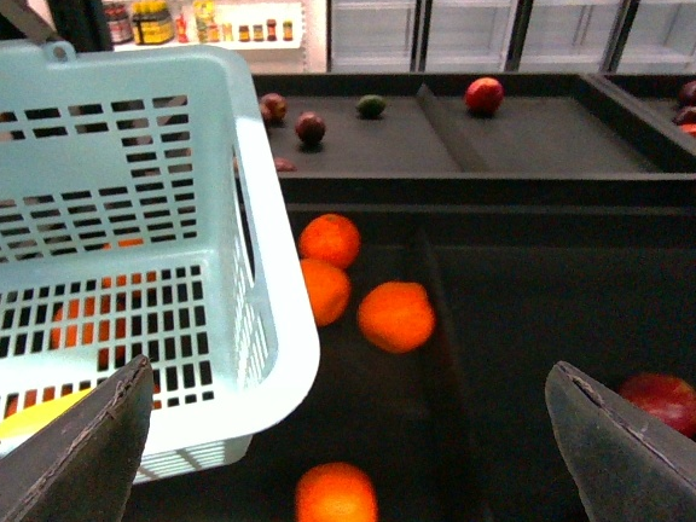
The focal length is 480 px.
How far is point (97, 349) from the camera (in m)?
0.404
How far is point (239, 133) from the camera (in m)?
0.299
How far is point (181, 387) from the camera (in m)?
0.389
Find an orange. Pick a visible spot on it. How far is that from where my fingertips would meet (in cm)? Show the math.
Where the fingertips would meet: at (347, 377), depth ≈ 10.0 cm
Orange: at (337, 511), depth ≈ 38.6 cm
Ahead = object depth - fingertip depth = 38.6 - 10.0 = 28.6 cm
Right of the fingertips ≈ 1.5 cm
Down from the fingertips ≈ 17.3 cm
Straight-line distance = √(ahead² + right² + down²) = √(28.6² + 1.5² + 17.3²) = 33.5 cm
